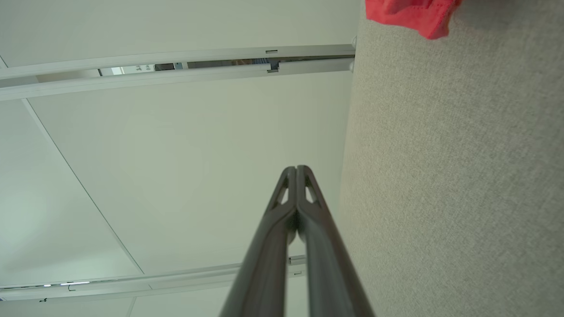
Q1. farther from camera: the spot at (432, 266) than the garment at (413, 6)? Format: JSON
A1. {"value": true}

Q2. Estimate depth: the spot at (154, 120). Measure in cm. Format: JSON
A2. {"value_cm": 77.5}

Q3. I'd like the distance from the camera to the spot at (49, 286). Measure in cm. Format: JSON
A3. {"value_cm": 115.0}

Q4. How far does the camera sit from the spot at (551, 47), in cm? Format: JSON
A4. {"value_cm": 10.9}

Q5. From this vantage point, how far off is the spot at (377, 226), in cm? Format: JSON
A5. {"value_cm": 32.1}

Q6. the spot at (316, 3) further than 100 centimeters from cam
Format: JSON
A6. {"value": false}

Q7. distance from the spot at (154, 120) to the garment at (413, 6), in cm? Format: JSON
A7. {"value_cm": 81.1}

